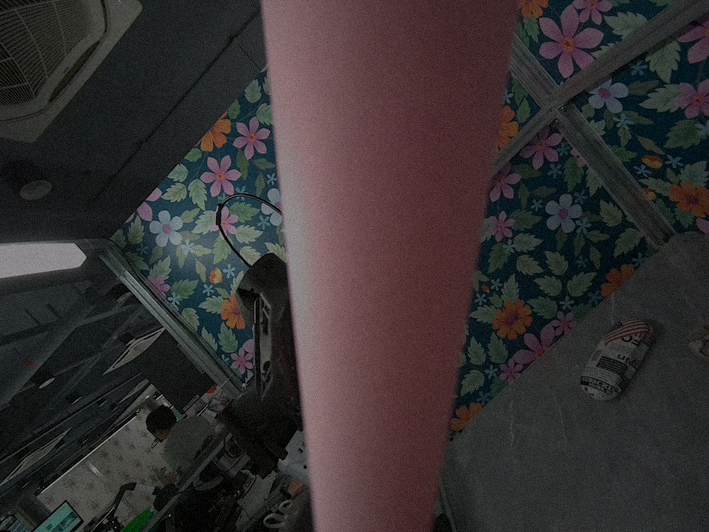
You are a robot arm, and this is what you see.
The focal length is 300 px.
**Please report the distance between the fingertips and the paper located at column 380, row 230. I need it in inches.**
2.8

